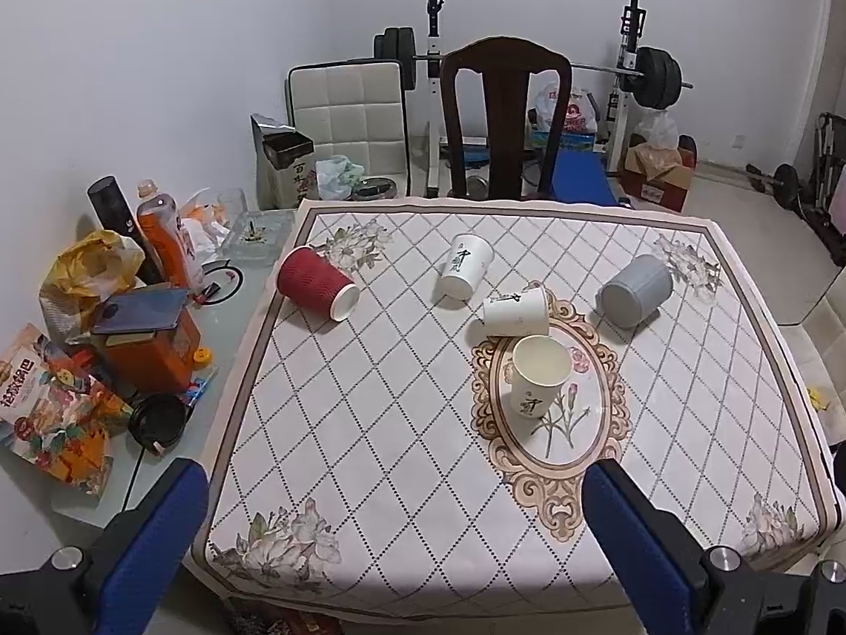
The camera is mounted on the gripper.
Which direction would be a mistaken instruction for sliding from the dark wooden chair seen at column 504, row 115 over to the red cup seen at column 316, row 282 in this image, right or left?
Right

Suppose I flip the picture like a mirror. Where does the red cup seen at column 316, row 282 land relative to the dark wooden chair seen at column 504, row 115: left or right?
Right

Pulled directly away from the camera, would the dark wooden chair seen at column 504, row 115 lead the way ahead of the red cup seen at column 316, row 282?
Yes

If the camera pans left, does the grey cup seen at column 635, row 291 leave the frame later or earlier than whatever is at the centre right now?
Earlier

